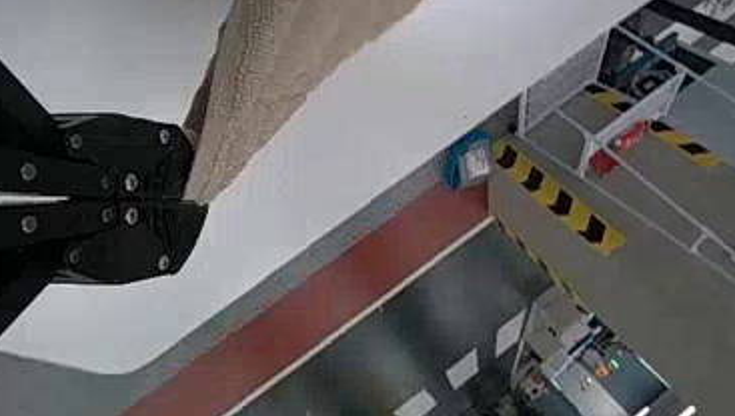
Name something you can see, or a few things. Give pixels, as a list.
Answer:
- towel (283, 57)

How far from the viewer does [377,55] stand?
412 mm

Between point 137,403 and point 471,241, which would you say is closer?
point 137,403

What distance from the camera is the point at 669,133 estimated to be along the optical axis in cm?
218.5

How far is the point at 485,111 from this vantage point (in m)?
0.583

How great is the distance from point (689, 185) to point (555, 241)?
0.659 metres

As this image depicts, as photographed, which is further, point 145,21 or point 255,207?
point 255,207

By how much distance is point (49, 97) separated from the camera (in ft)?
0.901

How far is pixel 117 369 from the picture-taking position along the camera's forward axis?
0.510m

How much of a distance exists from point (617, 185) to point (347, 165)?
2.023 m

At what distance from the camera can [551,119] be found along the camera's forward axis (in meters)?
2.367

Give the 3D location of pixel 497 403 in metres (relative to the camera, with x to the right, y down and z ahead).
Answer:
(3.827, 5.759, 13.065)

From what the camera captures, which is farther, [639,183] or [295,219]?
[639,183]

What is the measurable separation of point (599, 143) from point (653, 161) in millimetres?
505

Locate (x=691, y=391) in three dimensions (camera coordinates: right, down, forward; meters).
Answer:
(1.580, 0.893, 2.185)

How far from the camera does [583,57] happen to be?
7.189ft

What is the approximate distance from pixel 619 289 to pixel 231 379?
7.074 feet

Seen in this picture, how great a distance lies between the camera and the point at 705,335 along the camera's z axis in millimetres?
1795
